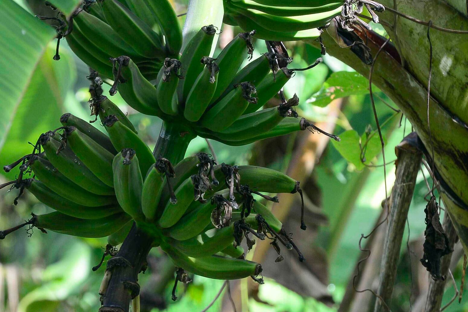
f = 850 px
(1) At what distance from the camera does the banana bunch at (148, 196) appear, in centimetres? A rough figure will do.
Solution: 96 centimetres.
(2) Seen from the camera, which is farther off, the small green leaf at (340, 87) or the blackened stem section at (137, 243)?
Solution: The small green leaf.
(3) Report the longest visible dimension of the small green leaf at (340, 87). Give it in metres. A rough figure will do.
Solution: 0.11 metres.
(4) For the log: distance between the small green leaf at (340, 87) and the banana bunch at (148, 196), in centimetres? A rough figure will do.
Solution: 61 centimetres.
